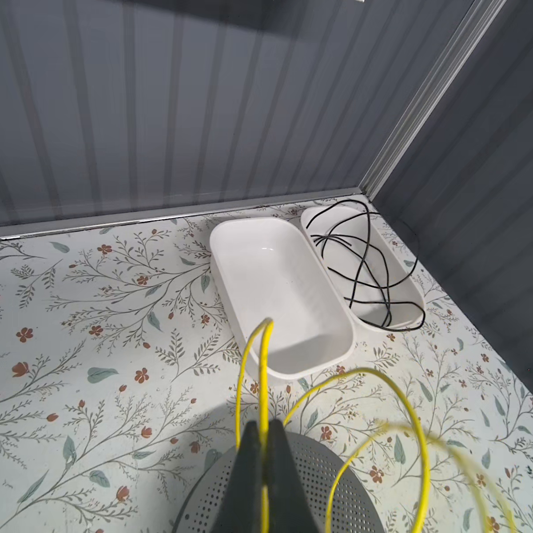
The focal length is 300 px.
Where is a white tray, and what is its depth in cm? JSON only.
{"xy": [272, 280], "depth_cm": 50.6}
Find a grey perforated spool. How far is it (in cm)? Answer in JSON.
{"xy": [316, 461], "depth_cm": 30.2}
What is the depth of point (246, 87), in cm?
46.1
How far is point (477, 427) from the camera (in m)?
0.460
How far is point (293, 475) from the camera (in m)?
0.072
